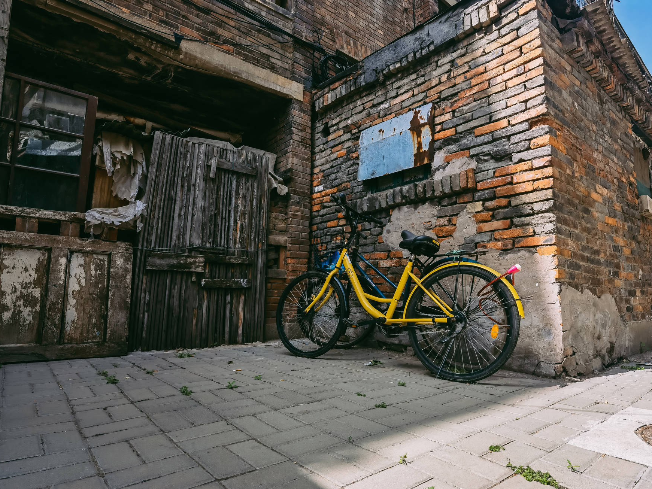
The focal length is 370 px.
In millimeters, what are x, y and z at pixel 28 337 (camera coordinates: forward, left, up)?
(3240, 2575, -803)

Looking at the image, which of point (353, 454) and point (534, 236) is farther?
point (534, 236)

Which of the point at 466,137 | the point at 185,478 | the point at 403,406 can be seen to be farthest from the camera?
the point at 466,137

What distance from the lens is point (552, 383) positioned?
263 cm

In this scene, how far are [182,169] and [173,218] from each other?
24.5 inches

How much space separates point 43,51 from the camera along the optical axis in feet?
13.3

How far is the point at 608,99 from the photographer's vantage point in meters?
4.22

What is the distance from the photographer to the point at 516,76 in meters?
3.22

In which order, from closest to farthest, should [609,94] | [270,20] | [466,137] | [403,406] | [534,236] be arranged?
1. [403,406]
2. [534,236]
3. [466,137]
4. [609,94]
5. [270,20]

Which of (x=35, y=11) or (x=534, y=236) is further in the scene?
(x=35, y=11)

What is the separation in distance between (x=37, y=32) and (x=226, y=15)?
210cm

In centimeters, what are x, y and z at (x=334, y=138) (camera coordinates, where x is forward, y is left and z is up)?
(516, -12, 149)

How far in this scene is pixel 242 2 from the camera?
4986 millimetres

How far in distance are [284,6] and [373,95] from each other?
262 cm

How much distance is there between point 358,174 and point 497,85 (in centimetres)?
188

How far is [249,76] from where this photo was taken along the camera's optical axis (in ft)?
15.9

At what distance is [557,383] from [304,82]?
491 cm

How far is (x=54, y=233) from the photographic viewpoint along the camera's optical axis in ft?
11.9

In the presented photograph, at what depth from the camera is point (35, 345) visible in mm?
3236

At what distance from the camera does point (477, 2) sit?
11.7ft

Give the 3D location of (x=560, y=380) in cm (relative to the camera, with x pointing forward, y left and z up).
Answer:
(271, -175, -101)

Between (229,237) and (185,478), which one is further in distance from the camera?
(229,237)

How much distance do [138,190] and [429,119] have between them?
338 centimetres
